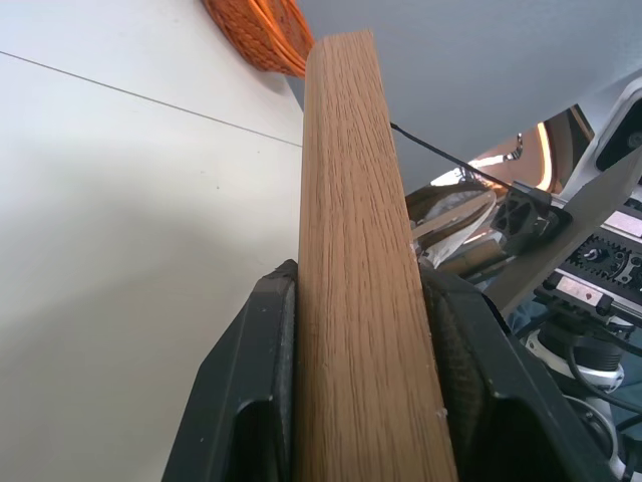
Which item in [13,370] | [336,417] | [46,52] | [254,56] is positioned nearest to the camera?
[336,417]

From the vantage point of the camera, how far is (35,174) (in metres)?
0.156

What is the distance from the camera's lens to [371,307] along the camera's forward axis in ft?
0.247

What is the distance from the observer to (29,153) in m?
0.158

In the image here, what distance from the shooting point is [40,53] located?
187 mm

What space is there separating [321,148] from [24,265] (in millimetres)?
113

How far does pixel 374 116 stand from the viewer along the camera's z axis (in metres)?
0.113

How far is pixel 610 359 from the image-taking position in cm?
22.6

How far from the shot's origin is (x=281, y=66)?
1.437 ft

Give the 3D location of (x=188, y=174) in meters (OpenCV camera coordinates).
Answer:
(-0.085, -0.044, 0.253)

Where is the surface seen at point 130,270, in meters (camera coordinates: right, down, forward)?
(-0.086, 0.013, 0.177)

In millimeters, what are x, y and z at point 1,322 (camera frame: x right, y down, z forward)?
(-100, 25, 121)

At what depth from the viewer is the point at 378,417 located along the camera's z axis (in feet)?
0.209

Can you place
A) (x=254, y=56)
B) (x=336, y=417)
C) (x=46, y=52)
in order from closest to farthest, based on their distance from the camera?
1. (x=336, y=417)
2. (x=46, y=52)
3. (x=254, y=56)

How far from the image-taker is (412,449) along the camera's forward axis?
2.39 inches

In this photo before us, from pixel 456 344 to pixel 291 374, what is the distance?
0.097 ft

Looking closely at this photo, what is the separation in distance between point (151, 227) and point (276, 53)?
293 mm

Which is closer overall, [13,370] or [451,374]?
[451,374]

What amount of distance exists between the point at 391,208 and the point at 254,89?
372 mm

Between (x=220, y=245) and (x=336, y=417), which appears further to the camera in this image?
(x=220, y=245)

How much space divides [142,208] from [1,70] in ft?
0.260

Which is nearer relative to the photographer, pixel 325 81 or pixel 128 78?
pixel 325 81

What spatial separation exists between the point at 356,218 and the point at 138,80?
223 mm
